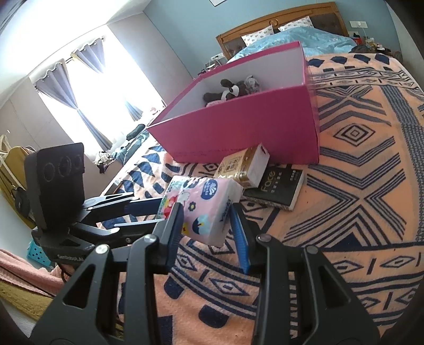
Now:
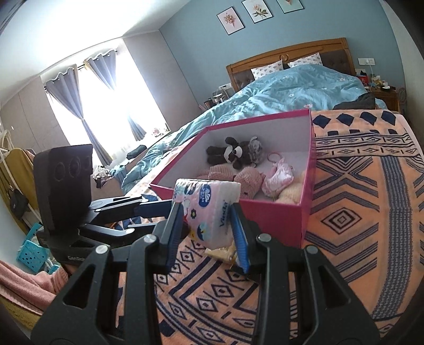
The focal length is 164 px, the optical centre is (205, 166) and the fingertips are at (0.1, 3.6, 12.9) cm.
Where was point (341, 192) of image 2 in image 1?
[347, 111]
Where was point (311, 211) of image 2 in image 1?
[320, 129]
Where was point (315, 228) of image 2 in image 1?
[328, 143]
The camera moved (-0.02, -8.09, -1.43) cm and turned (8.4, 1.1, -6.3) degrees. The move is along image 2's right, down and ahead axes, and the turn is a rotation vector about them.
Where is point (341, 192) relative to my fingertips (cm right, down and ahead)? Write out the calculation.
Same point in image 1: (347, 111)
Lens distortion: too large to triangulate
Depth ~ 20.5 cm
Right of the camera ~ 23.4 cm
Down from the camera ~ 4.4 cm
From the fingertips = (right, down, depth) - fingertips = (23.4, 4.4, 20.5) - (0.1, 3.6, 12.9) = (23.3, 0.8, 7.6) cm
Would closing now pinch that exact spot? no
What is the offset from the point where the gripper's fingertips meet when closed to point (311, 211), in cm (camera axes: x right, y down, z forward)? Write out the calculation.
Same point in image 1: (320, 129)
Lens distortion: too large to triangulate
Depth ~ 21.9 cm
Right of the camera ~ 17.3 cm
Down from the camera ~ 7.3 cm
From the fingertips = (right, down, depth) - fingertips = (17.3, 7.3, 21.9) - (0.1, 3.6, 12.9) = (17.2, 3.7, 9.0) cm
Would closing now pinch that exact spot? no
